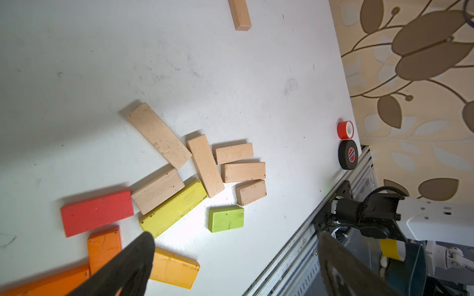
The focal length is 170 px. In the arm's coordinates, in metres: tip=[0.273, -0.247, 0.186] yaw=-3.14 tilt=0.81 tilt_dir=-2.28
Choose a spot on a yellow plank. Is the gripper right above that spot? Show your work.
Yellow plank: at (175, 207)
Going straight down, the gripper lands at: (171, 199)
Error right in the picture ≈ 0.006 m
Error up in the picture ≈ -0.011 m
Picture right, in the arm's axes = (cos(yaw), sin(yaw)) = (cos(-3.14), sin(-3.14)) = (-1.000, -0.002)
Picture up, in the arm's axes = (-sin(yaw), cos(yaw)) = (0.002, -1.000)
Move = error right * picture right + error up * picture up = 0.006 * (-1.000, -0.002) + (-0.011) * (0.002, -1.000) = (-0.006, 0.011) m
Goal = tip + move = (0.273, -0.247) + (-0.006, 0.011) = (0.267, -0.236) m
Length of the move = sqrt((-0.006)^2 + 0.011^2) = 0.013 m
Lined up (within 0.02 m)? 0.013 < 0.02, so yes
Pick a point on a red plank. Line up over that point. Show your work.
Red plank: at (96, 212)
Going straight down, the gripper lands at: (171, 199)
Error right in the picture ≈ -0.078 m
Error up in the picture ≈ -0.005 m
Picture right, in the arm's axes = (cos(yaw), sin(yaw)) = (cos(-3.14), sin(-3.14)) = (-1.000, -0.002)
Picture up, in the arm's axes = (-sin(yaw), cos(yaw)) = (0.002, -1.000)
Move = error right * picture right + error up * picture up = -0.078 * (-1.000, -0.002) + (-0.005) * (0.002, -1.000) = (0.078, 0.005) m
Goal = tip + move = (0.273, -0.247) + (0.078, 0.005) = (0.351, -0.242) m
Length of the move = sqrt(0.078^2 + 0.005^2) = 0.078 m
Lined up before the move (within 0.02 m)? 0.078 >= 0.02, so no
